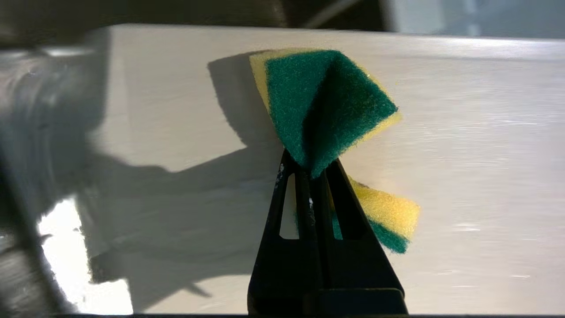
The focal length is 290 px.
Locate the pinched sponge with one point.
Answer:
[326, 102]

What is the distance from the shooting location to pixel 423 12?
42.7cm

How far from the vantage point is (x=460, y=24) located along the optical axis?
43.8cm
